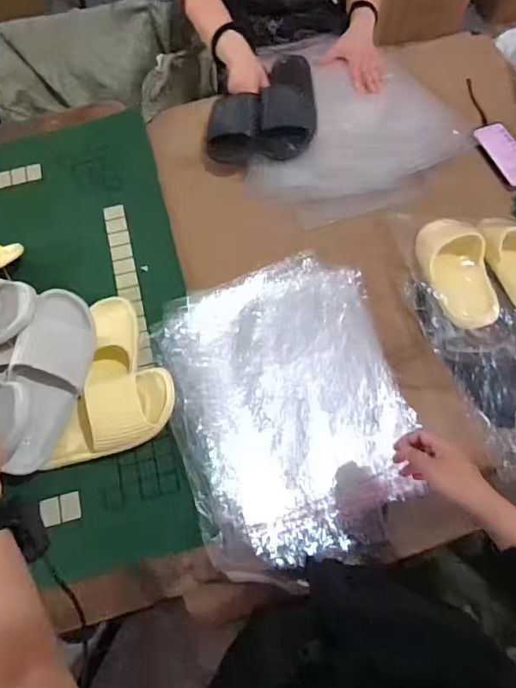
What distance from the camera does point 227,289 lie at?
0.83m

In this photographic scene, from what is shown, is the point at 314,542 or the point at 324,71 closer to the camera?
the point at 314,542

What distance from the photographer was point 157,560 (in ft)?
2.32

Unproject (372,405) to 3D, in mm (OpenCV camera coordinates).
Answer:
(179, 96, 759)

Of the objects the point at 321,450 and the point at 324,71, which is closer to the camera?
the point at 321,450

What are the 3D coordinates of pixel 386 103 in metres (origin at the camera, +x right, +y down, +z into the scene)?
(0.256, -0.477, 0.936)

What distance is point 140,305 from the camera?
32.62 inches

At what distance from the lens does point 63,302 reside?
0.70m

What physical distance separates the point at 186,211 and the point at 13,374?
49.7cm

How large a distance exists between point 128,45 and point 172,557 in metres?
1.11

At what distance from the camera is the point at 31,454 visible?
0.68m

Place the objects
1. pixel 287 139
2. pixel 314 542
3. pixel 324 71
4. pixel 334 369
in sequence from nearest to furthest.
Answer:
pixel 314 542, pixel 334 369, pixel 287 139, pixel 324 71

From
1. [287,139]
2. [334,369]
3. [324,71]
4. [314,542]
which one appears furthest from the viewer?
[324,71]

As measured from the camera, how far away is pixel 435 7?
5.527 feet

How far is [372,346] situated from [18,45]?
3.334ft

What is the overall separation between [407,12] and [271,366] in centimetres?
165.6

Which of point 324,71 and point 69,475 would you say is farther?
point 324,71

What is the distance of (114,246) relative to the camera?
873 millimetres

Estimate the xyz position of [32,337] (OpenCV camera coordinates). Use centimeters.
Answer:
(-31.4, -1.0, 66.6)

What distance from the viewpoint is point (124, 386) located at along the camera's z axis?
70.2 centimetres

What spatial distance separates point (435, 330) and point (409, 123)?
0.42 m

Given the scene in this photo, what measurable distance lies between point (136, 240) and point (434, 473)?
634mm

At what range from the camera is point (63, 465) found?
2.304 ft
